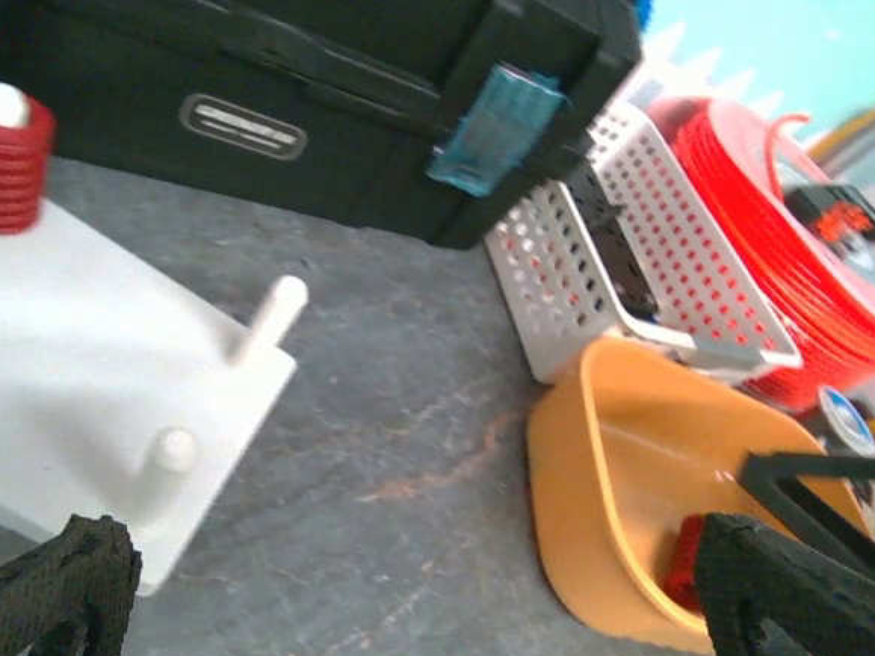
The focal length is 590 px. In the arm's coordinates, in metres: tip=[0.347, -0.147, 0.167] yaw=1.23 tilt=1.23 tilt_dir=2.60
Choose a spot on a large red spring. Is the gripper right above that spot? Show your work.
Large red spring: pixel (2, 153)
Where the gripper would land: below the image
Gap right in the image ≈ -0.128 m
Gap up in the image ≈ 0.156 m
Image right, in the arm's axes = (cos(yaw), sin(yaw)) = (cos(1.23), sin(1.23)) = (0.334, 0.942)
Image up, in the arm's axes = (-sin(yaw), cos(yaw)) = (-0.942, 0.334)
Move = gap right × image right + gap up × image up = -0.128 × (0.334, 0.942) + 0.156 × (-0.942, 0.334) = (-0.190, -0.068) m
New position = tip + move = (0.347, -0.147) + (-0.190, -0.068) = (0.157, -0.215) m
Distance to move = √((-0.190)² + (-0.068)²) = 0.202 m
Lined up (within 0.02 m)? 0.202 ≥ 0.02, so no
